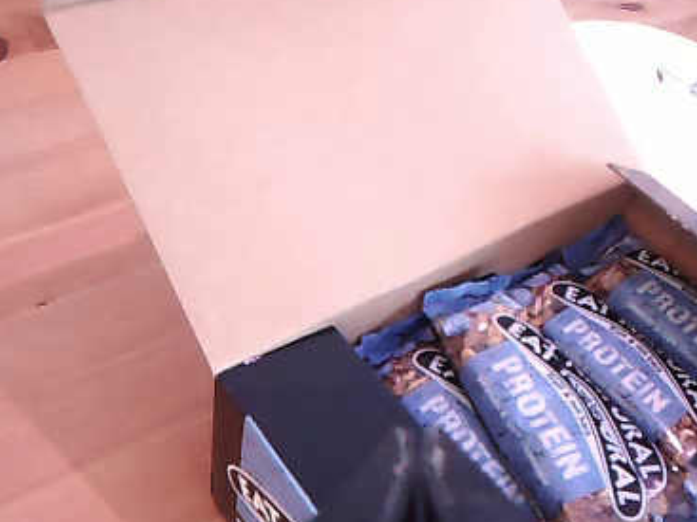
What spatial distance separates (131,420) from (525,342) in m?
0.173

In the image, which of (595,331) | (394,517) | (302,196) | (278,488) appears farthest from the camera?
(595,331)

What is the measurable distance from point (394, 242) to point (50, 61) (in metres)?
0.302

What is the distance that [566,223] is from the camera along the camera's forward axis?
15.16 inches

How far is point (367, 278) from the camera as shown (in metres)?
0.326

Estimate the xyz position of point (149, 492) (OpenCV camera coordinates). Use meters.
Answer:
(-0.082, 0.095, 0.357)

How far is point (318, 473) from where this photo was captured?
27.5 cm

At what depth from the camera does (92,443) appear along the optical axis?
0.369 meters

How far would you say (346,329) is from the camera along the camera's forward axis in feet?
1.066

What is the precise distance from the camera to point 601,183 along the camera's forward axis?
0.387 meters

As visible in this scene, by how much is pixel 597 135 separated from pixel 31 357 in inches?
10.85

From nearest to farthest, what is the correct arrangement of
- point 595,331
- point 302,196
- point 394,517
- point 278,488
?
point 394,517, point 278,488, point 302,196, point 595,331

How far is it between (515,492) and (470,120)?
0.507ft

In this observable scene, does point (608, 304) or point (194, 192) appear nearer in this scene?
point (194, 192)

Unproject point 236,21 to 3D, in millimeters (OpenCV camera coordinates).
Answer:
(-41, -89, 323)

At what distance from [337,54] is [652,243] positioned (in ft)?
0.583

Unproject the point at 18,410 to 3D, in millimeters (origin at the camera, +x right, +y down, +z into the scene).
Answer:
(-140, 64, 374)

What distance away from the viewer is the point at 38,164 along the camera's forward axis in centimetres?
47.3

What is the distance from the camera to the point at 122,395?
0.385 metres

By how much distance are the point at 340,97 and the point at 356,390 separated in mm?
115

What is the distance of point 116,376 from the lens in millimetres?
392

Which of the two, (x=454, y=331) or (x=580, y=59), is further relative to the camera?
(x=580, y=59)
